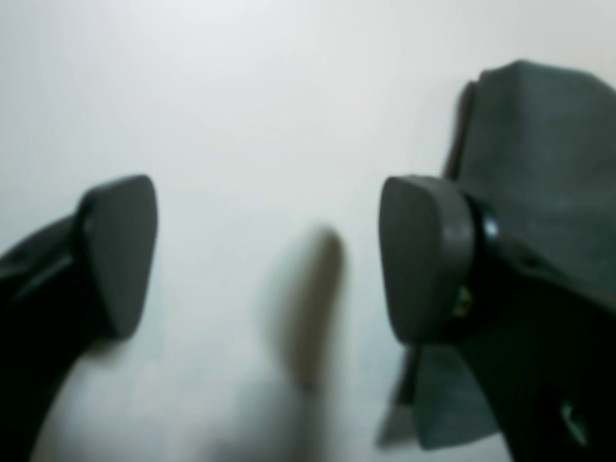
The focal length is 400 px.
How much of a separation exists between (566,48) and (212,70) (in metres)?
0.153

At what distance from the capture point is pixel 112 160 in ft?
0.355

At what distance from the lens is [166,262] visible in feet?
0.396

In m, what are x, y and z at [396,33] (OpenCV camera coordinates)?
(0.030, -0.068, 0.139)

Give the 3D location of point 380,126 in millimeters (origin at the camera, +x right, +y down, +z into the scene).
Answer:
(25, -37, 143)

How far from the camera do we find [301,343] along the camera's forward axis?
14.6 cm

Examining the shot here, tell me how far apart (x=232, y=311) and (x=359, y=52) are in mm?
97

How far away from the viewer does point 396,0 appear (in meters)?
0.136

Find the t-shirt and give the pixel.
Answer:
[586,198]

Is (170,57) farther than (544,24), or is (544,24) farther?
(544,24)

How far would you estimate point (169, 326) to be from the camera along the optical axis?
125mm

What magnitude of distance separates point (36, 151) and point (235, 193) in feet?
0.186

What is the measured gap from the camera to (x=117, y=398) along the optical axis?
0.402 feet

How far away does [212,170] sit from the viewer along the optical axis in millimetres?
121

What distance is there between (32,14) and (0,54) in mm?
13

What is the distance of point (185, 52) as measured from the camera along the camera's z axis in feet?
0.363

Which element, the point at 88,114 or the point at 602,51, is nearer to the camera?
the point at 88,114
